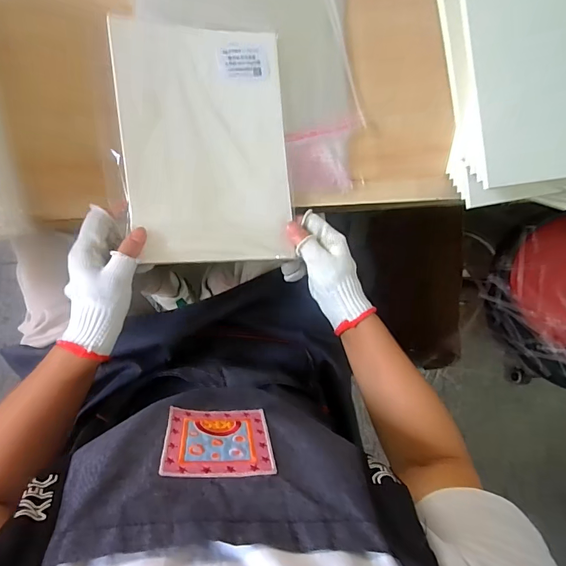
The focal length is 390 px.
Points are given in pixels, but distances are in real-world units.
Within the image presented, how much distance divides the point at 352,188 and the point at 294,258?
0.120 meters

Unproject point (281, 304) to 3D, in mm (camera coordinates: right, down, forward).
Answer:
(-5, 31, 542)

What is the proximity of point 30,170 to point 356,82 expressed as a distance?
1.304 ft

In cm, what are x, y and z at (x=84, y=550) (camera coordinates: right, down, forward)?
(-10.6, 14.3, 18.7)

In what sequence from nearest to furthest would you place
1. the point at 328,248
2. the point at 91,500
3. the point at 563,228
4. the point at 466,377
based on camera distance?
the point at 91,500, the point at 328,248, the point at 563,228, the point at 466,377

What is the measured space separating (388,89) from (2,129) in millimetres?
431

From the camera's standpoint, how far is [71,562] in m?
0.183

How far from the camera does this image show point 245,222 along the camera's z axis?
443 mm

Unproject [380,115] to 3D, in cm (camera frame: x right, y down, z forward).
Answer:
(11.6, -20.3, 52.7)

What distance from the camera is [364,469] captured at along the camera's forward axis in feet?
0.933

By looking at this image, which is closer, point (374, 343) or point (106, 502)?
point (106, 502)

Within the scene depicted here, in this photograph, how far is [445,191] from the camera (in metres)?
0.538

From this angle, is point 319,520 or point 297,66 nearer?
point 319,520

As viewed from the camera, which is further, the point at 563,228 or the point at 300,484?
the point at 563,228

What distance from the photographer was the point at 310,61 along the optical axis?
1.621 ft

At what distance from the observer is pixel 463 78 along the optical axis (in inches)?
19.58

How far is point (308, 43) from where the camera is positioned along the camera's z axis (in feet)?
1.618

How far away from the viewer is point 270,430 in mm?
308

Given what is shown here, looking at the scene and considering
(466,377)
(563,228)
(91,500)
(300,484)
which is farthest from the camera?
(466,377)

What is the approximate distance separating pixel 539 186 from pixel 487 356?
3.527ft

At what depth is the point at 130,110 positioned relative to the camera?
0.409 m

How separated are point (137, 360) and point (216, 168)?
257mm
